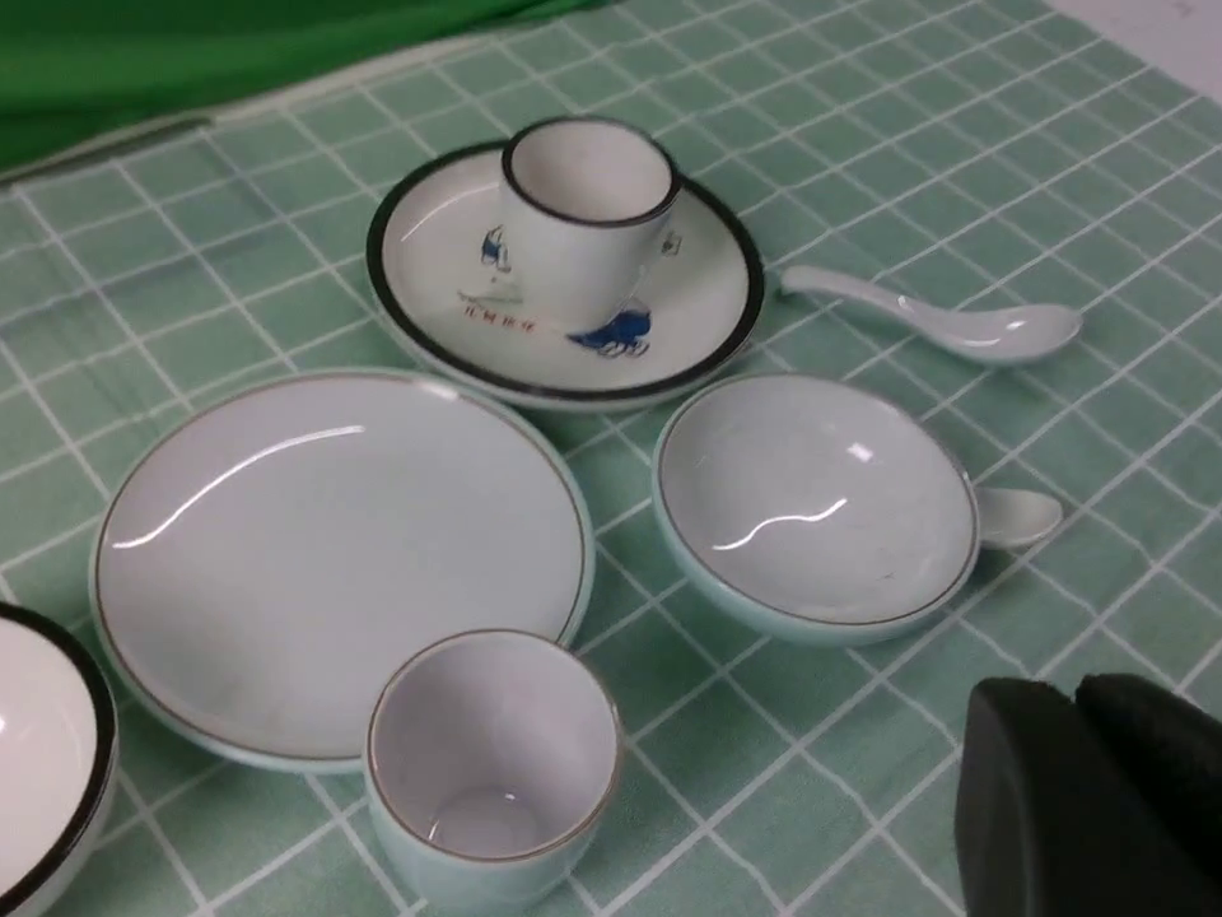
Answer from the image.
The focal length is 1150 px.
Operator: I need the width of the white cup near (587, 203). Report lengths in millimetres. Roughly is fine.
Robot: 69 mm
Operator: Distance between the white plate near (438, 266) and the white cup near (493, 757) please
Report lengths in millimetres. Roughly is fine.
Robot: 261 mm
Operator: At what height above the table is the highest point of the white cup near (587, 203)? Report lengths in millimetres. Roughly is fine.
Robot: 83 mm
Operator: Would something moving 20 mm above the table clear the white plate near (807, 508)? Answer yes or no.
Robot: no
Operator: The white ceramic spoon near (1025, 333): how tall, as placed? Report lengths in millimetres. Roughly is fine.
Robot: 20 mm
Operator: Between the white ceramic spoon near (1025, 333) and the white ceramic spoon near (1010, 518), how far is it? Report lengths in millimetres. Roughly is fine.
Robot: 125 mm
